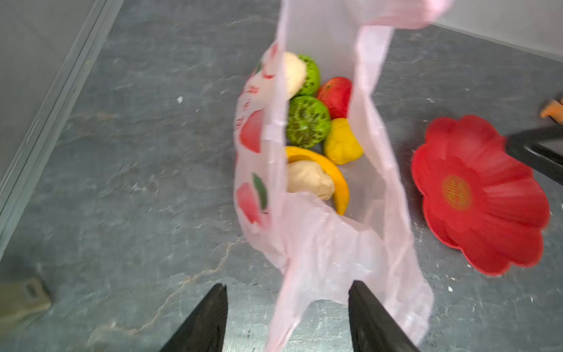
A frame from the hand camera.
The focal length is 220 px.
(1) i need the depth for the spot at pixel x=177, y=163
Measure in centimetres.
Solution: Its depth is about 35.5 centimetres.
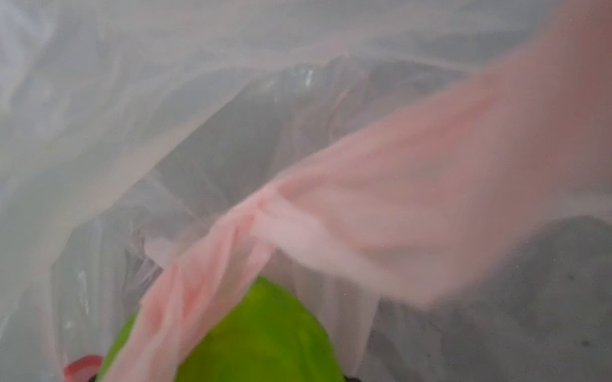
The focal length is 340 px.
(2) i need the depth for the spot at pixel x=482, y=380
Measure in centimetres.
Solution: Its depth is about 11.1 centimetres.
